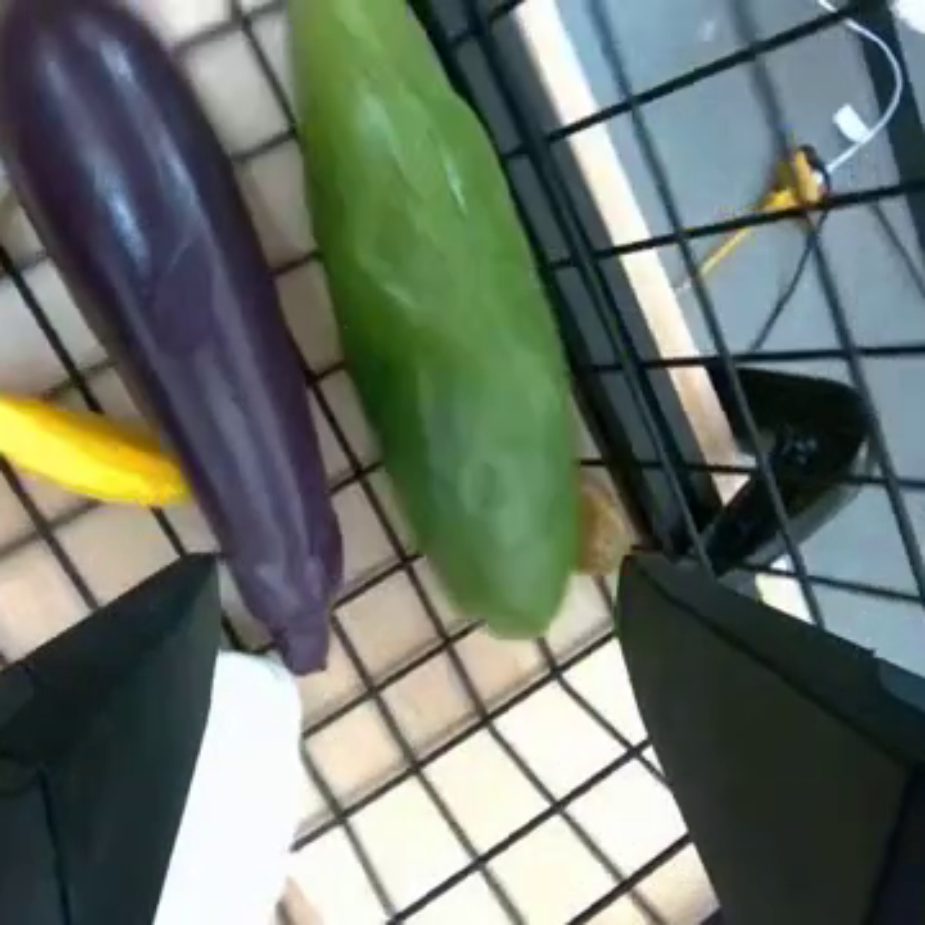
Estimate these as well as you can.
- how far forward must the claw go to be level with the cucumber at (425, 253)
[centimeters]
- Approx. 9.0 cm.
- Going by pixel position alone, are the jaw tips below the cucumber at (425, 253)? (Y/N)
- Y.
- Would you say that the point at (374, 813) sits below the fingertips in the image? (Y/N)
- Y.
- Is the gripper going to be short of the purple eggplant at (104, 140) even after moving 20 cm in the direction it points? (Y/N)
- N.
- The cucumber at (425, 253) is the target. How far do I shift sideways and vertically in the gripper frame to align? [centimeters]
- Right by 0.3 cm, up by 3.3 cm.
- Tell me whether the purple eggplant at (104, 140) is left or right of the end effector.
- Left.
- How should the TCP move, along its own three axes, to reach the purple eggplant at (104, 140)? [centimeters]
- Left by 6.1 cm, up by 5.6 cm, forward by 7.8 cm.
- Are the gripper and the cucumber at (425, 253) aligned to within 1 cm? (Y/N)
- N.
